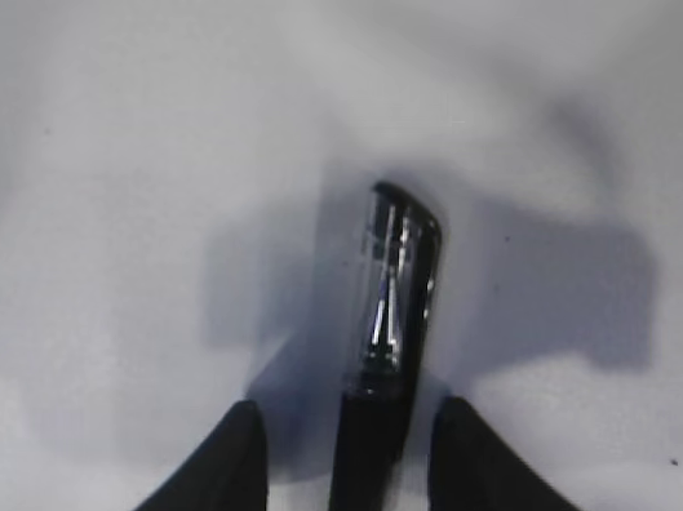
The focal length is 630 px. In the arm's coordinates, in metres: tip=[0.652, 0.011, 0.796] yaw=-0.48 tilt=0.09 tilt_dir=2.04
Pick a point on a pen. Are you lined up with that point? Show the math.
Pen: at (386, 350)
Going straight down, the gripper lands at: (343, 418)
Gap right in the picture: about 0.008 m
Gap up in the picture: about 0.018 m
Picture right, in the arm's axes = (cos(yaw), sin(yaw)) = (cos(-0.48), sin(-0.48)) = (0.887, -0.462)
Picture up, in the arm's axes = (-sin(yaw), cos(yaw)) = (0.462, 0.887)
Move = gap right * picture right + gap up * picture up = 0.008 * (0.887, -0.462) + 0.018 * (0.462, 0.887) = (0.015, 0.012) m
Target = tip + move = (0.652, 0.011) + (0.015, 0.012) = (0.667, 0.023) m
Distance to move = sqrt(0.015^2 + 0.012^2) = 0.019 m
Lined up (within 0.02 m)? 0.019 < 0.02, so yes
